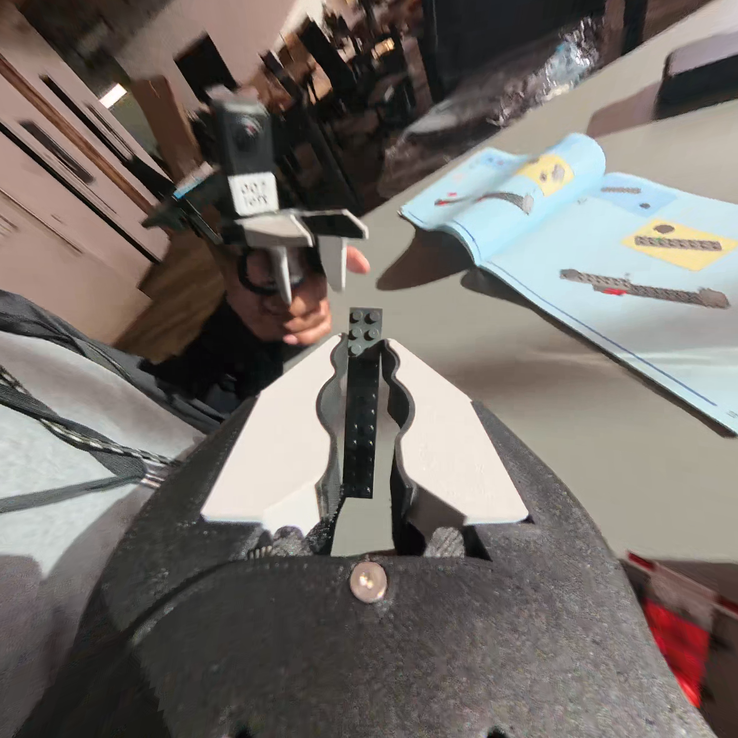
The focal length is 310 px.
[INFO] viewer distance to the long black lego plate @ (x=361, y=419): 150 mm
[INFO] viewer distance to the open light-blue instruction booklet @ (x=599, y=247): 225 mm
[INFO] viewer distance to the surface at (x=702, y=664): 107 mm
[INFO] viewer distance to the surface at (x=258, y=344): 341 mm
[INFO] viewer distance to the grey table @ (x=499, y=379): 205 mm
[INFO] viewer distance to the surface at (x=304, y=9): 4809 mm
[INFO] proximity winner the surface at (x=453, y=75) vs the surface at (x=331, y=330): the surface at (x=331, y=330)
